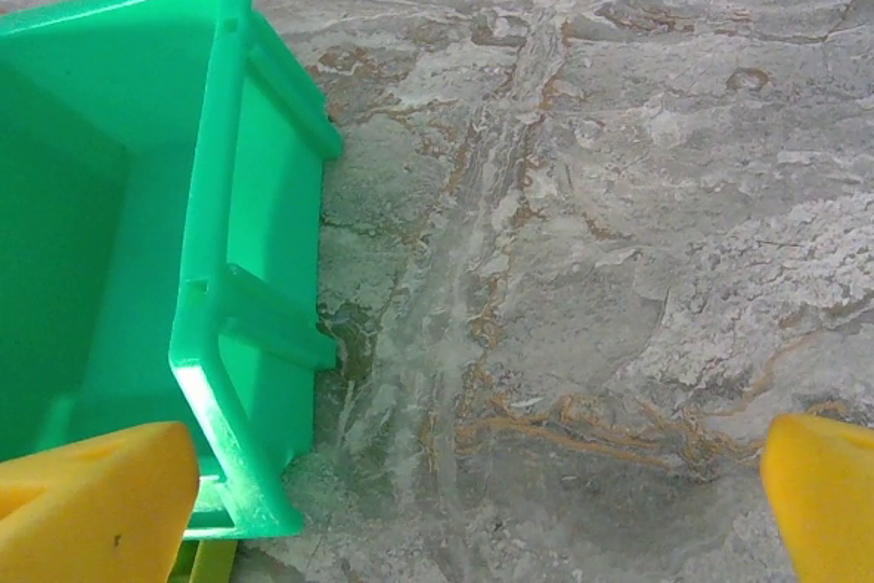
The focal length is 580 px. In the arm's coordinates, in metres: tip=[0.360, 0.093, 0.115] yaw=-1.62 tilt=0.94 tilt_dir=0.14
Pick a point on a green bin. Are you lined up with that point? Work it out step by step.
Green bin: at (251, 244)
Where the gripper would land if lowered vertically: (560, 481)
Error right in the image ≈ -0.088 m
Error up in the image ≈ 0.072 m
Image right, in the arm's axes = (cos(yaw), sin(yaw)) = (cos(-1.62), sin(-1.62)) = (-0.049, -0.999)
Image up, in the arm's axes = (-sin(yaw), cos(yaw)) = (0.999, -0.049)
Move = error right × image right + error up × image up = -0.088 × (-0.049, -0.999) + 0.072 × (0.999, -0.049) = (0.076, 0.084) m
New position = tip + move = (0.360, 0.093) + (0.076, 0.084) = (0.436, 0.177) m
Distance to move = √(0.076² + 0.084²) = 0.113 m
Lined up (within 0.02 m)? 0.113 ≥ 0.02, so no
